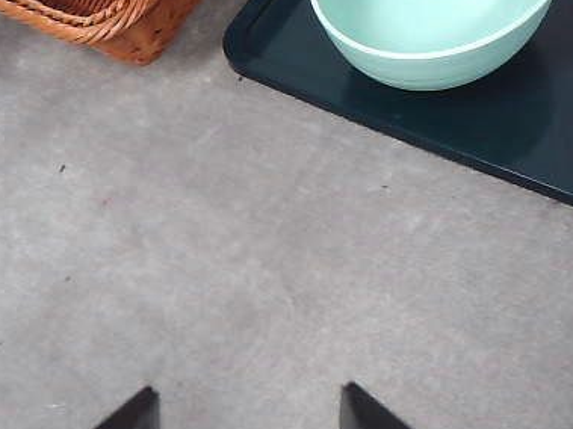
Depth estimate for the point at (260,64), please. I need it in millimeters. About 407 millimeters
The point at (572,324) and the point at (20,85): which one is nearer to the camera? The point at (572,324)
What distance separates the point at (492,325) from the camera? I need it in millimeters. About 305 millimeters
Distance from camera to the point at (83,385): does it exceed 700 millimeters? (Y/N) N
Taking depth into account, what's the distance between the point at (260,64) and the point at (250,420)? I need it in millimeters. About 208 millimeters
